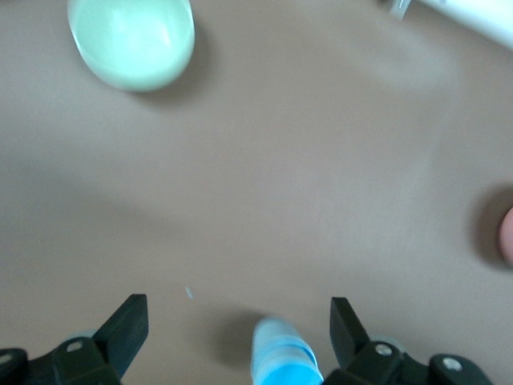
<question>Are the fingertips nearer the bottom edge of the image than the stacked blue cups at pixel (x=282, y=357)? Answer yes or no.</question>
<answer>no</answer>
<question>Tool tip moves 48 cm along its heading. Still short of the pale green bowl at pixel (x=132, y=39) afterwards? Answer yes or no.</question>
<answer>no</answer>
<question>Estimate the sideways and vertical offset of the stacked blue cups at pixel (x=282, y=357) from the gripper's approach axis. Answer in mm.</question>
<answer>right: 35 mm and down: 123 mm</answer>
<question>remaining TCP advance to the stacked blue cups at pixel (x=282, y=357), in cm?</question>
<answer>approximately 15.4 cm</answer>
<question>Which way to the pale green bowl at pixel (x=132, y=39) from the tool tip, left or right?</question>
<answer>left</answer>
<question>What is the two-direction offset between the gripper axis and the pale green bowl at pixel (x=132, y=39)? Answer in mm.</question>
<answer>left: 153 mm and up: 242 mm</answer>
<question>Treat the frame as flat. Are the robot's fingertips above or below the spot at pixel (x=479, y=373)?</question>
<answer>above</answer>
